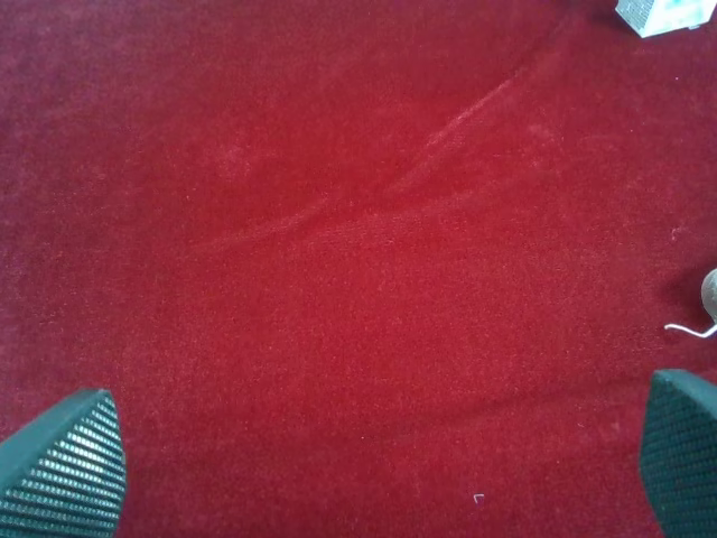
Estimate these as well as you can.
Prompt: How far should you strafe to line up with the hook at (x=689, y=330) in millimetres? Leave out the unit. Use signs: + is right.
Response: 191

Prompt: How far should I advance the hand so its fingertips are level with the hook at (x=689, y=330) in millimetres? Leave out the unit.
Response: 254

